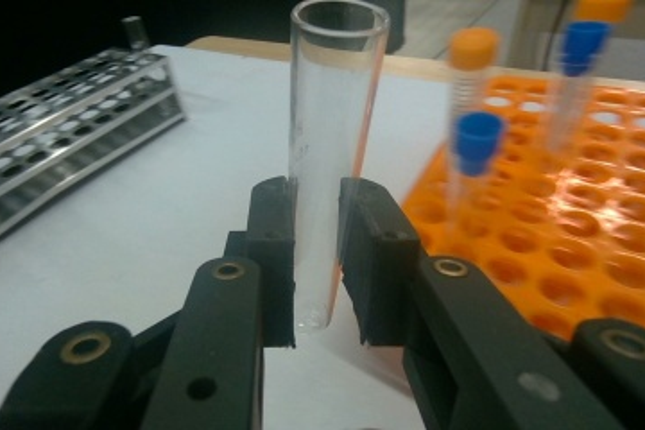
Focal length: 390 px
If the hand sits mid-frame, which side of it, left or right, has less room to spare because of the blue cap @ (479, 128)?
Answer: right
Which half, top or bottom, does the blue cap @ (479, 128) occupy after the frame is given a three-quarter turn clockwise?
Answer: top
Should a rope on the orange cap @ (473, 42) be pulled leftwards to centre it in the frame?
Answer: yes
